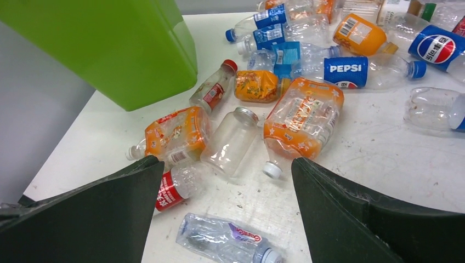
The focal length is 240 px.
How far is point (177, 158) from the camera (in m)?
0.472
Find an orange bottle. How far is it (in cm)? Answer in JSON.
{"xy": [359, 35], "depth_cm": 46.4}
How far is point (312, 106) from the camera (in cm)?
41.0
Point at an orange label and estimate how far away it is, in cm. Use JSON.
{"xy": [257, 85], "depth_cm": 49.7}
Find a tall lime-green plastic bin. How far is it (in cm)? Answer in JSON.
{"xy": [120, 40], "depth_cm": 47.1}
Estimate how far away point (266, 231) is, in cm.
39.8
